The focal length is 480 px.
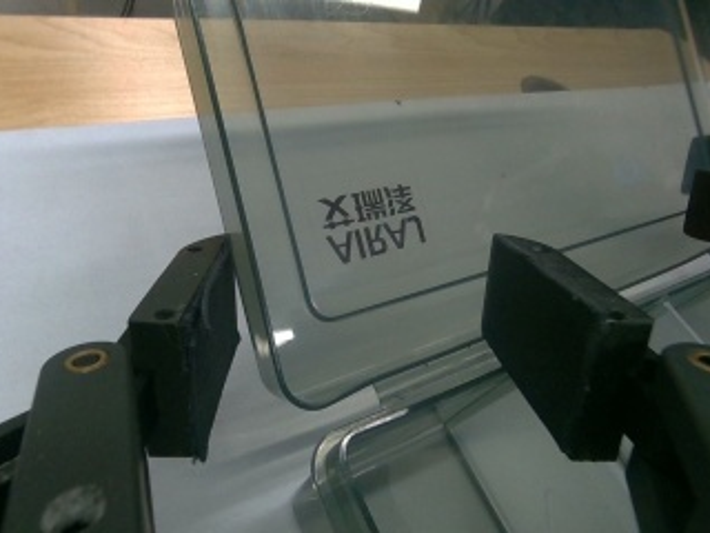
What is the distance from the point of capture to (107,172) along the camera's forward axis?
5.66 inches

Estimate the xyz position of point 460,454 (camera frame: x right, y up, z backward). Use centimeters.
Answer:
(2.7, -4.9, -12.7)

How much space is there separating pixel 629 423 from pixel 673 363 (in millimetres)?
12

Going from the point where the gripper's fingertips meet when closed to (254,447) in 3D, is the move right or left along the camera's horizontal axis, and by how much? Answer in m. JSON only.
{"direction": "left", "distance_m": 0.024}

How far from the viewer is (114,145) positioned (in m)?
0.150

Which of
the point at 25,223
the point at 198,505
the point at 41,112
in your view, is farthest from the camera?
the point at 41,112

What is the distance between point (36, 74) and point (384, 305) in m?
0.172

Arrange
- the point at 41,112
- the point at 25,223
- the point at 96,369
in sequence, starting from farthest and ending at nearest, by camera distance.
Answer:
1. the point at 41,112
2. the point at 25,223
3. the point at 96,369

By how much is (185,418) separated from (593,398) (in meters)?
0.061

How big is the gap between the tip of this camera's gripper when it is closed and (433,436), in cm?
4.6

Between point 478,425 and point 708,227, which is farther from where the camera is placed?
point 708,227

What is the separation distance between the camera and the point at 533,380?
8.7cm

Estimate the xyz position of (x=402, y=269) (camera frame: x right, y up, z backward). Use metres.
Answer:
(0.015, -0.001, -0.158)

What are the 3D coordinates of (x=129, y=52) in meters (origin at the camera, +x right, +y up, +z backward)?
(-0.104, 0.099, -0.213)

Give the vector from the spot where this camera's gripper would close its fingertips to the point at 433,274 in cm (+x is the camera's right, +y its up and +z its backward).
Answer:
(2.6, 0.4, -4.9)

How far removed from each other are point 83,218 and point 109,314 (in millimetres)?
33

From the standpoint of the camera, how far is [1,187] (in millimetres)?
128

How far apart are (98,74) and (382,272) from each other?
0.153 metres

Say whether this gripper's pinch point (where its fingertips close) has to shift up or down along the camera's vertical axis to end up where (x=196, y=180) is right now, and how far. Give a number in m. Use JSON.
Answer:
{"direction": "up", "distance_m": 0.034}

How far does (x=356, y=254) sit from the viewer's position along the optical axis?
0.154 meters

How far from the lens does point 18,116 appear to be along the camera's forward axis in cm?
17.0

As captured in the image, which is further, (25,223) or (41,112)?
(41,112)

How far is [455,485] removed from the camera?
0.123 metres

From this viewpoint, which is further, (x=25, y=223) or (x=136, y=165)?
(x=136, y=165)

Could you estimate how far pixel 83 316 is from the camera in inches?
4.56

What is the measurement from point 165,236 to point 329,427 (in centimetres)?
7.2

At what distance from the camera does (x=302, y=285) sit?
0.135 metres
